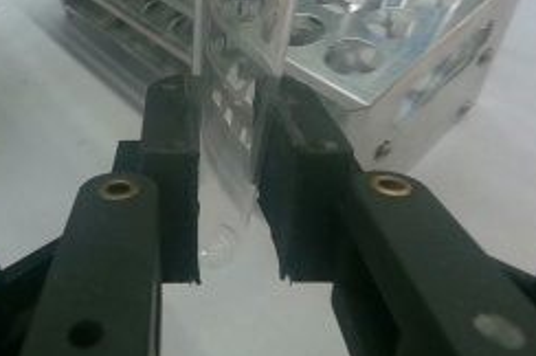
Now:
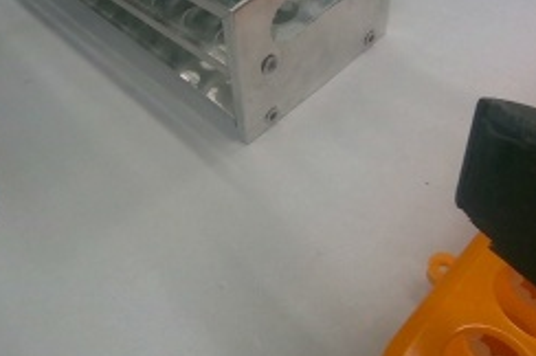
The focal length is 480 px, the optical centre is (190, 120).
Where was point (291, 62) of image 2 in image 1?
[400, 145]
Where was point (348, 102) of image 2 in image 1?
[449, 183]
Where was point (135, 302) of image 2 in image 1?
out of view
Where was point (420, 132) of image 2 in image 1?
out of view
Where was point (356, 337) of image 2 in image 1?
out of view
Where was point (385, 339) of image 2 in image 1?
out of view
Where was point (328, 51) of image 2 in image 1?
[431, 129]
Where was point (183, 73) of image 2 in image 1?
hidden
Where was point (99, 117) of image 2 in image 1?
hidden
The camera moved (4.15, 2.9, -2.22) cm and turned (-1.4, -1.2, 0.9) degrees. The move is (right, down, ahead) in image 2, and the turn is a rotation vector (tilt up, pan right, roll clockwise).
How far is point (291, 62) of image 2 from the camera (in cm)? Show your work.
Match in image 1: (400, 145)
Lens distortion: small
Corrected for the turn = (400, 145) rotated by (1.4, 1.2, -0.9) degrees = (412, 130)
Parallax in x = 412 − 291 = 121 px
Pixels from centre = 412 − 190 = 222 px
Depth = (focal length × move right − pixels from centre × move ahead) / parallax = (480 × 4.15 − 222 × (-2.22)) / 121 = (1992 − (-492.84)) / 121 = 2484.84 / 121 = 20.5 cm
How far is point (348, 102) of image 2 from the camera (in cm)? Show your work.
Match in image 1: (449, 183)
Lens distortion: small
Corrected for the turn = (449, 183) rotated by (1.4, 1.2, -0.9) degrees = (462, 168)
Parallax in x = 462 − 348 = 114 px
Pixels from centre = 462 − 190 = 272 px
Depth = (focal length × move right − pixels from centre × move ahead) / parallax = (480 × 4.15 − 272 × (-2.22)) / 114 = (1992 − (-603.84)) / 114 = 2595.84 / 114 = 22.8 cm
